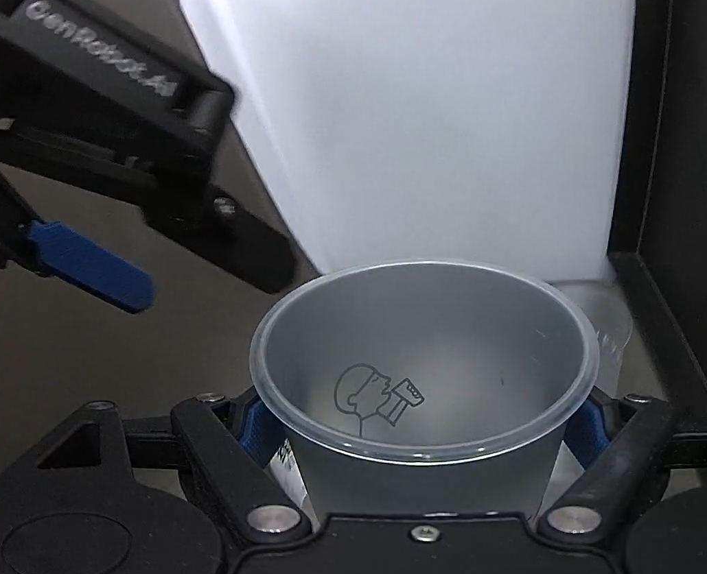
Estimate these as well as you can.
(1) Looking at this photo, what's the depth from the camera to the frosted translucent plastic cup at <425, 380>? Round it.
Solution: About 16 cm
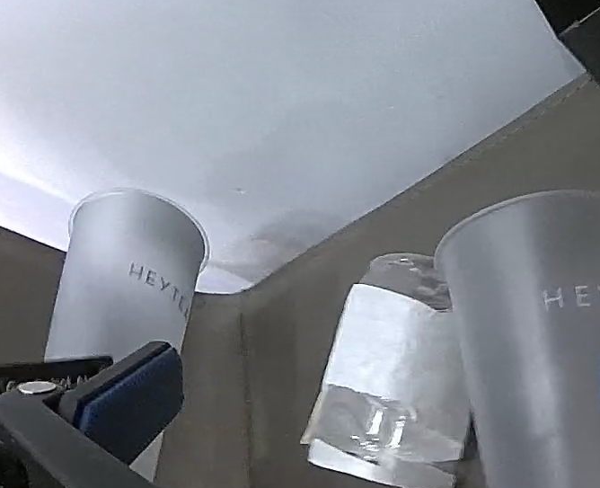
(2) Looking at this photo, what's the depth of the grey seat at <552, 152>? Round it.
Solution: About 37 cm
